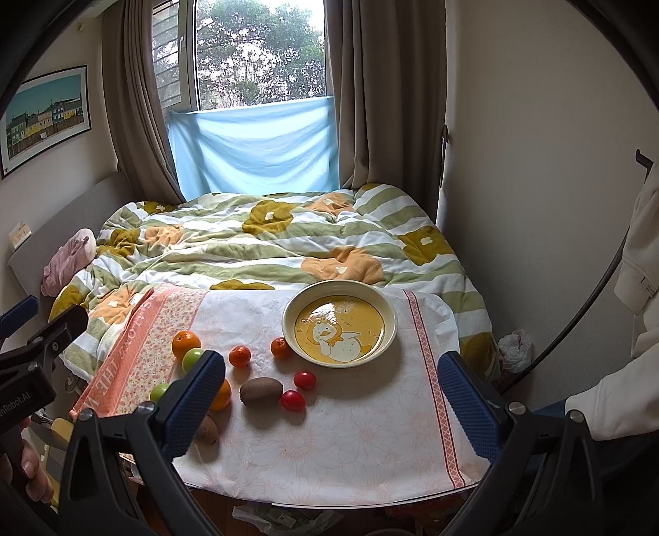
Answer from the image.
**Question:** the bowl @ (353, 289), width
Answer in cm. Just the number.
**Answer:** 19.9

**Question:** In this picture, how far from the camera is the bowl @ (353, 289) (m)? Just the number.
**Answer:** 0.503

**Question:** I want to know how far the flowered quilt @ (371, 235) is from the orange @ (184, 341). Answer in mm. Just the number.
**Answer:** 770

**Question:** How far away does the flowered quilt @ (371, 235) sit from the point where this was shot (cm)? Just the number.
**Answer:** 96.2

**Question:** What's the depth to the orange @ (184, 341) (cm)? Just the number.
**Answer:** 37.8

